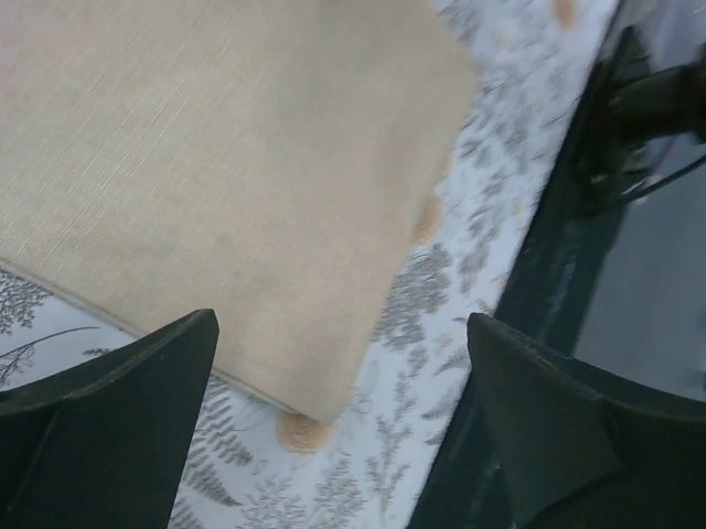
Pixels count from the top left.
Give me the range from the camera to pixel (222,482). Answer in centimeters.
21.7 centimeters

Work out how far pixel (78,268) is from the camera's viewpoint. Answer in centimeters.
17.8 centimeters

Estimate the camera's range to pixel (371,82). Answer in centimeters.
26.1 centimeters

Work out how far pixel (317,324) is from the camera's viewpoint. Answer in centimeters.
24.5 centimeters

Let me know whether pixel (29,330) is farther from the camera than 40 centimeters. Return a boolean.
false

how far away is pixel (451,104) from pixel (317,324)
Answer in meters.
0.182 meters

